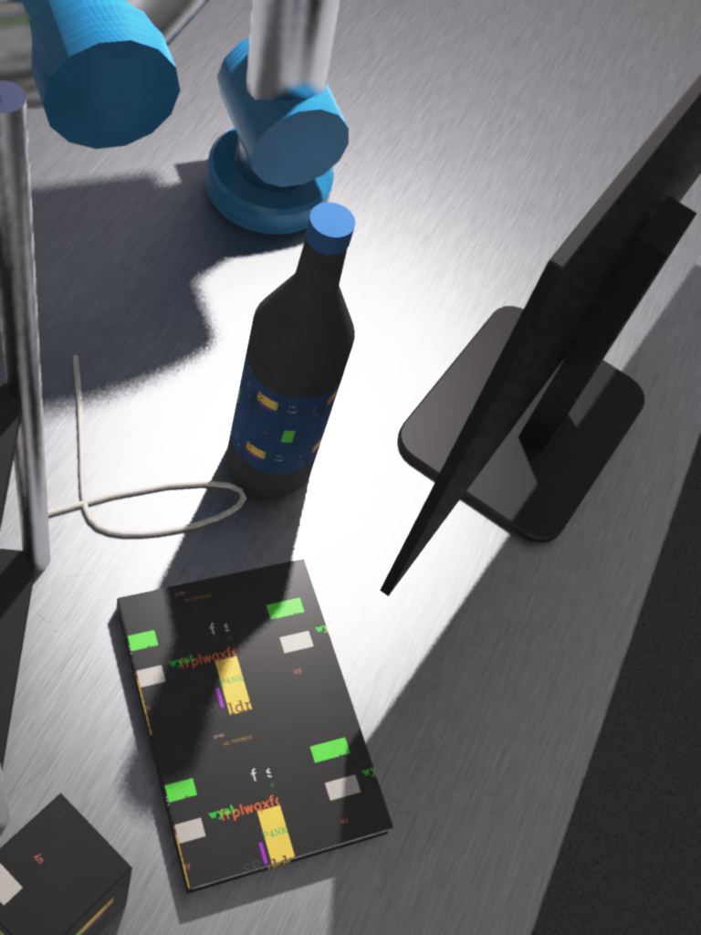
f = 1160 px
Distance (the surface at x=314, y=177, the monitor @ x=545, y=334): 50.0 centimeters
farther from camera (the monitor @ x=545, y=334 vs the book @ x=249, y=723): the book
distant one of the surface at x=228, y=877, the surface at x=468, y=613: the surface at x=468, y=613
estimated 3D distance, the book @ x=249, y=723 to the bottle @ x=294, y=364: 26.7 centimeters
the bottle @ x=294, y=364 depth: 82.4 centimeters
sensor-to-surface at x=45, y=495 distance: 81.9 centimeters
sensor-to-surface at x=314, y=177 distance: 109.4 centimeters
